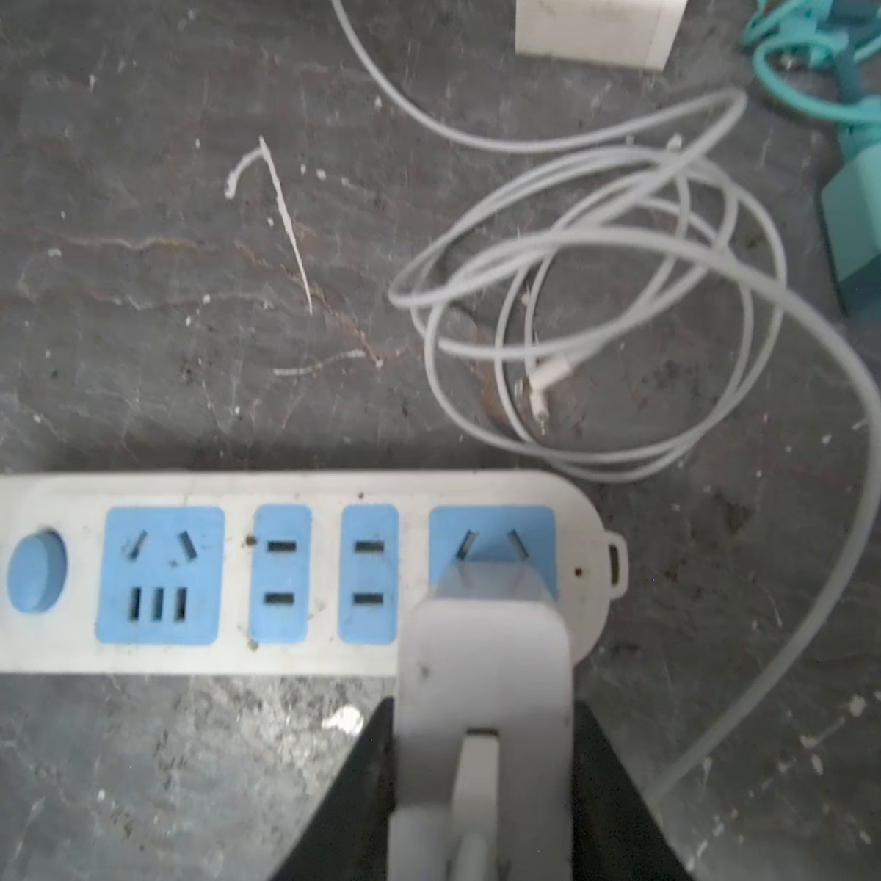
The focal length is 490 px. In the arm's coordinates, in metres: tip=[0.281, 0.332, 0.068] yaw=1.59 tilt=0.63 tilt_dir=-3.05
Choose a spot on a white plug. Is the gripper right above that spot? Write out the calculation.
White plug: at (487, 669)
Going straight down, the gripper lands at: (480, 721)
Gap right in the picture ≈ 0.002 m
Gap up in the picture ≈ 0.014 m
Picture right, in the arm's axes = (cos(yaw), sin(yaw)) = (cos(1.59), sin(1.59)) = (-0.019, 1.000)
Picture up, in the arm's axes = (-sin(yaw), cos(yaw)) = (-1.000, -0.019)
Move = gap right * picture right + gap up * picture up = 0.002 * (-0.019, 1.000) + 0.014 * (-1.000, -0.019) = (-0.014, 0.002) m
New position = tip + move = (0.281, 0.332) + (-0.014, 0.002) = (0.267, 0.334) m
Distance to move = sqrt((-0.014)^2 + 0.002^2) = 0.014 m
Lined up (within 0.02 m)? 0.014 < 0.02, so yes
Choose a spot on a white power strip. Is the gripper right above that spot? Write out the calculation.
White power strip: at (260, 570)
Going straight down, the gripper lands at: (480, 721)
Gap right in the picture ≈ -0.059 m
Gap up in the picture ≈ 0.024 m
Picture right, in the arm's axes = (cos(yaw), sin(yaw)) = (cos(1.59), sin(1.59)) = (-0.019, 1.000)
Picture up, in the arm's axes = (-sin(yaw), cos(yaw)) = (-1.000, -0.019)
Move = gap right * picture right + gap up * picture up = -0.059 * (-0.019, 1.000) + 0.024 * (-1.000, -0.019) = (-0.023, -0.059) m
New position = tip + move = (0.281, 0.332) + (-0.023, -0.059) = (0.258, 0.273) m
Distance to move = sqrt((-0.023)^2 + (-0.059)^2) = 0.063 m
Lined up (within 0.02 m)? 0.063 >= 0.02, so no
